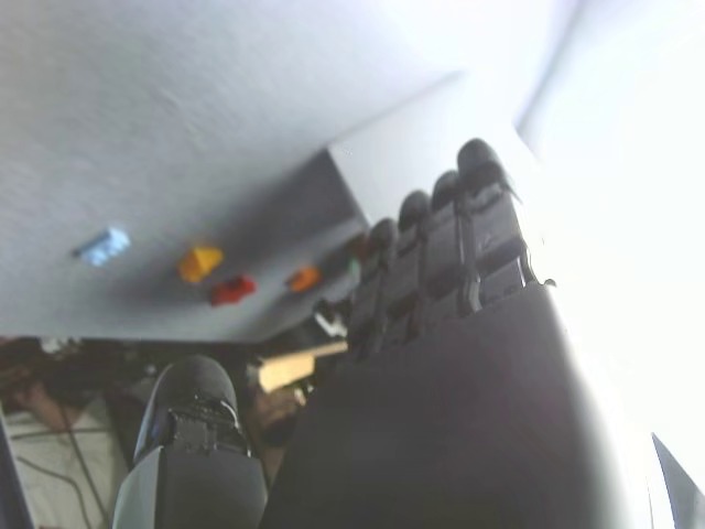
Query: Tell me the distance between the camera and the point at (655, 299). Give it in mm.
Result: 460 mm
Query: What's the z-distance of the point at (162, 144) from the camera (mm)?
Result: 227 mm
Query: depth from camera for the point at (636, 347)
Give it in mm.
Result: 534 mm
